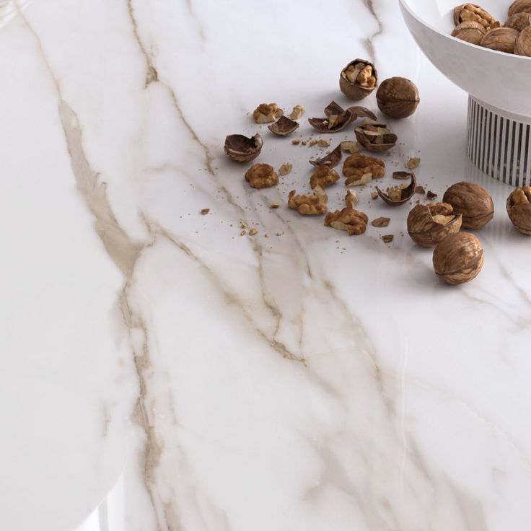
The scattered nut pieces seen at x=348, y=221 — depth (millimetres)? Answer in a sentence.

From where the picture was taken, the scattered nut pieces seen at x=348, y=221 is about 961 mm away.

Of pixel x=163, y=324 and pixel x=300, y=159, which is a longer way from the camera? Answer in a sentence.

Of pixel x=163, y=324 and pixel x=300, y=159, the more distant from the viewpoint is pixel x=300, y=159.

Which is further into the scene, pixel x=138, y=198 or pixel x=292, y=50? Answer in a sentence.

Ranking pixel x=138, y=198 and pixel x=292, y=50 by depth, the farther comes out as pixel x=292, y=50.

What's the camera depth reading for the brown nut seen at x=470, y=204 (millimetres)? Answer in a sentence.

Relative to the camera, the brown nut seen at x=470, y=204 sits at a depth of 943 mm.

